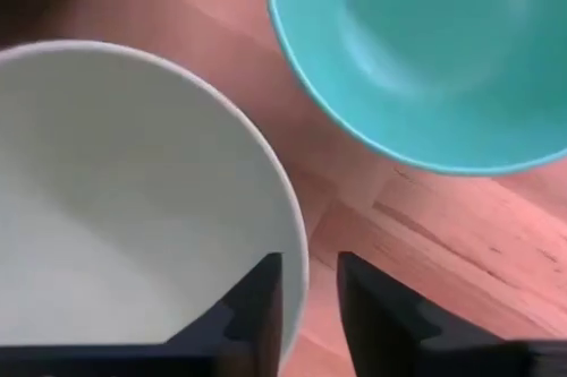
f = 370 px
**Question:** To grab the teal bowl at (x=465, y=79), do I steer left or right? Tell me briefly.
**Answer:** Confirmed: right.

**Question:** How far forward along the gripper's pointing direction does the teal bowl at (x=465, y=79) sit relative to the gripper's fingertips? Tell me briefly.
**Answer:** Estimated 10.3 centimeters.

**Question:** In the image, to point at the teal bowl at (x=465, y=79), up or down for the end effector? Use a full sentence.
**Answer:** It has to go up to point at the teal bowl at (x=465, y=79).

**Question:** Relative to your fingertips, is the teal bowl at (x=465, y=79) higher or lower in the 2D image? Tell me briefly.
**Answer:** The teal bowl at (x=465, y=79) is higher in the 2D image.

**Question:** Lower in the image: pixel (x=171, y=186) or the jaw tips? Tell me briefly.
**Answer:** The jaw tips are lower in the image.

